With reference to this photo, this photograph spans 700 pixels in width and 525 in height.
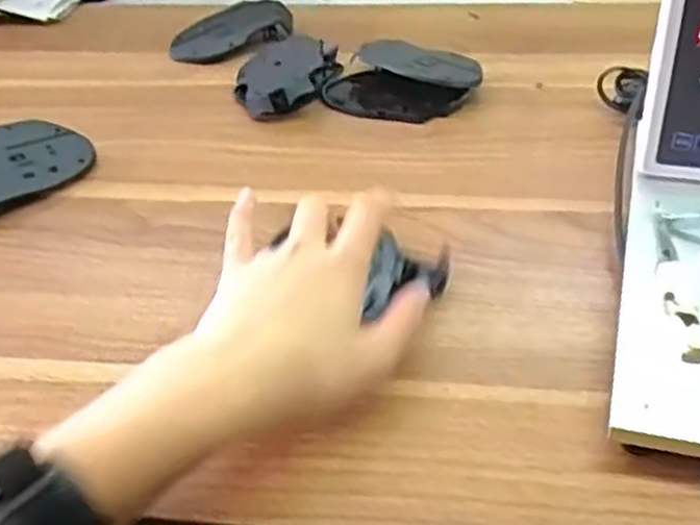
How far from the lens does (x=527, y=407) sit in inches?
15.99

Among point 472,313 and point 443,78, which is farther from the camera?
point 443,78

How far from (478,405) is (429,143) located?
0.250 m

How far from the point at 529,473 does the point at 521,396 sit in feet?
0.154

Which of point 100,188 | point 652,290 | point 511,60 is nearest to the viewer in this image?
point 652,290

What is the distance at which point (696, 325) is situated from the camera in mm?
394

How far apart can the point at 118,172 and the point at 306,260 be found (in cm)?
25.8

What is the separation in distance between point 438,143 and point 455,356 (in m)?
0.213

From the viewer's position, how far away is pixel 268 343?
37.0 cm

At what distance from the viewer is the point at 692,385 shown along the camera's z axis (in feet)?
1.212

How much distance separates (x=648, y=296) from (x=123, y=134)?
1.355ft

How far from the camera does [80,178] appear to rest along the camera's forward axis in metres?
0.595

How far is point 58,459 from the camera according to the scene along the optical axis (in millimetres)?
316

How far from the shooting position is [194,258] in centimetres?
53.1

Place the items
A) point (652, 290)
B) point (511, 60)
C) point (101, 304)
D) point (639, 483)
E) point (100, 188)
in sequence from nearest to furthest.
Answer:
1. point (639, 483)
2. point (652, 290)
3. point (101, 304)
4. point (100, 188)
5. point (511, 60)

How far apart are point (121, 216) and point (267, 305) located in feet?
0.728

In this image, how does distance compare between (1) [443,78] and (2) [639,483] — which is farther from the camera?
(1) [443,78]

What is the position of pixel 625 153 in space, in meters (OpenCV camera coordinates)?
(0.178, -0.070, 0.517)

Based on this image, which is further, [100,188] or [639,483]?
[100,188]

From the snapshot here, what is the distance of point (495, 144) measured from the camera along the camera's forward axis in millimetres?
604

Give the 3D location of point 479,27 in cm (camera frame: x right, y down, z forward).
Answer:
(12.4, -22.4, 76.7)

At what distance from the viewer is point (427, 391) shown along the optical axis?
417mm

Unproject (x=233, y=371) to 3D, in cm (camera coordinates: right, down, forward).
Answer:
(-5.1, 4.8, 35.8)
